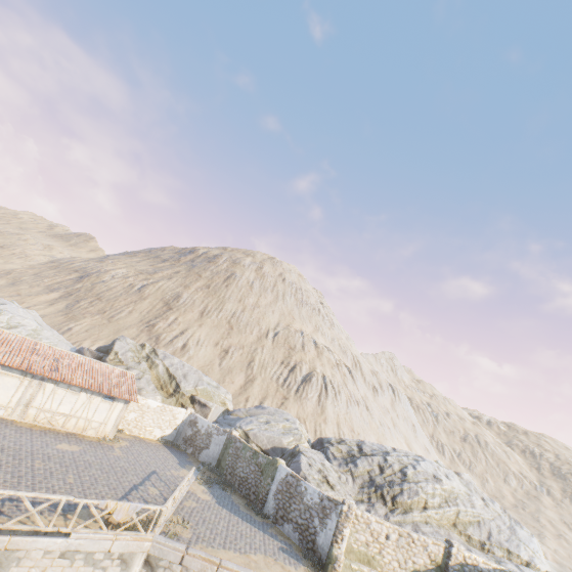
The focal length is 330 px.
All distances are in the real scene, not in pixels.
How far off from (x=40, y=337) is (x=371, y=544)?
35.1 meters

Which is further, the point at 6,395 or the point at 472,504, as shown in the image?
the point at 472,504

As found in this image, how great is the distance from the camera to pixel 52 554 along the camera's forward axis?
10.7 meters

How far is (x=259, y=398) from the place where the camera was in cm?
5098

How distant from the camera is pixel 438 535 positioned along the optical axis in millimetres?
19494

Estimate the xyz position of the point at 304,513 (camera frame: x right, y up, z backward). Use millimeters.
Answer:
(1052, -12939, -17852)

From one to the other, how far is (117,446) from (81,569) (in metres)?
12.1

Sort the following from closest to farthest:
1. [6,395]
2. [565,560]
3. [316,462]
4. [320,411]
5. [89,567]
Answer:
[89,567]
[6,395]
[316,462]
[320,411]
[565,560]

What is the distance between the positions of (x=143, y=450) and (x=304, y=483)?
40.9 ft

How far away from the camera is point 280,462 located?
68.8 feet

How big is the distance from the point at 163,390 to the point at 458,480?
2856 centimetres

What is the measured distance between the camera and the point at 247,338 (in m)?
66.4

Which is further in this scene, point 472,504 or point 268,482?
point 472,504

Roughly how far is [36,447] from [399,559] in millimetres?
19859

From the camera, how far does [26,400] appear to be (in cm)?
2055

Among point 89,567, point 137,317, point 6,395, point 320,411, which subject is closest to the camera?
point 89,567

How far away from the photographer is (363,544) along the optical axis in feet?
52.4

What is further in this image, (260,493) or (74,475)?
(260,493)

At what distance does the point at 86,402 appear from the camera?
22.4m

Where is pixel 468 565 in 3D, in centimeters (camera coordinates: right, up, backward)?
(951, -1466, -1608)

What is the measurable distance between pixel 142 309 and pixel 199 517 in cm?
5396

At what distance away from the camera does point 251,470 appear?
22461mm

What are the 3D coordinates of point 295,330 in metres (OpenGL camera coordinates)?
(2.21, -10.62, -75.27)
